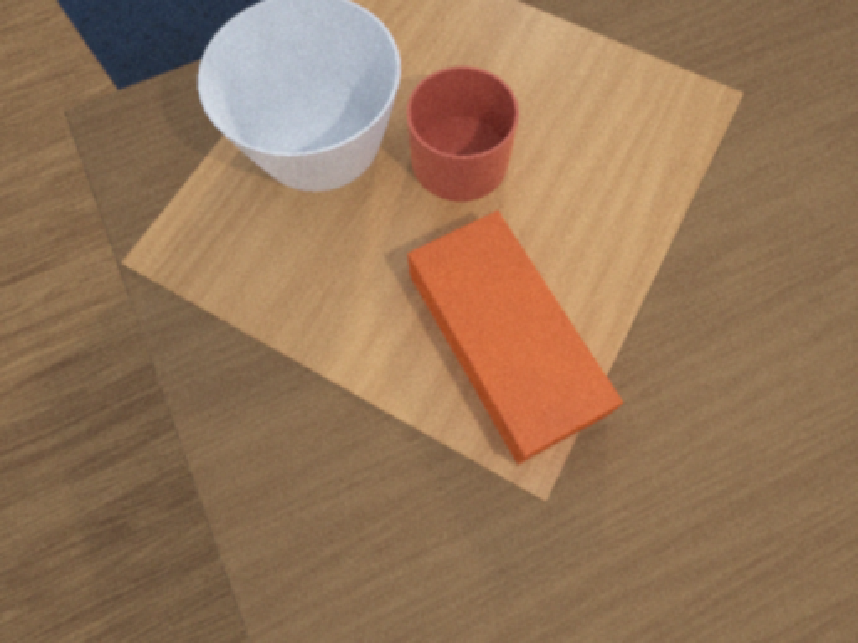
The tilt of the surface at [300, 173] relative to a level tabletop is 75 degrees.
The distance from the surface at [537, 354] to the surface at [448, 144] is 19.4 cm.
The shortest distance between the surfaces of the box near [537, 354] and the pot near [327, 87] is 8.0 cm.
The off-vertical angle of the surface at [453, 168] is 0 degrees.
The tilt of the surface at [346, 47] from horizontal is 75 degrees.
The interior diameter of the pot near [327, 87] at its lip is 13.6 cm.
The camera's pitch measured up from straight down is 20 degrees.
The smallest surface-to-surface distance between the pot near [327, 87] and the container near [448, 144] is 1.0 cm.
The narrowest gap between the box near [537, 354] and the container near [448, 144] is 3.2 cm.
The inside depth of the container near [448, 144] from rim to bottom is 5.3 cm.
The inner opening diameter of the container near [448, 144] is 7.5 cm.
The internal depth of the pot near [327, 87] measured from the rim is 7.0 cm.
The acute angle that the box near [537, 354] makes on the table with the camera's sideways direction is 62 degrees.
